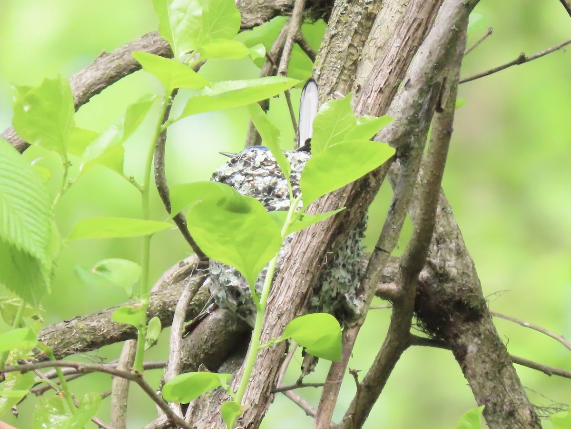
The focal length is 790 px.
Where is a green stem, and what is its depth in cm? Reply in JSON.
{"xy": [146, 238], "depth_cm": 42.1}
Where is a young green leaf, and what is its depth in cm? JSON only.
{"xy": [236, 94], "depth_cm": 41.8}
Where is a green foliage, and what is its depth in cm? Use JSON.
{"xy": [114, 228], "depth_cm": 39.8}
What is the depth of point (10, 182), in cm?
39.6
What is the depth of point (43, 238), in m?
0.391
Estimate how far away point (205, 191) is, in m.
0.409
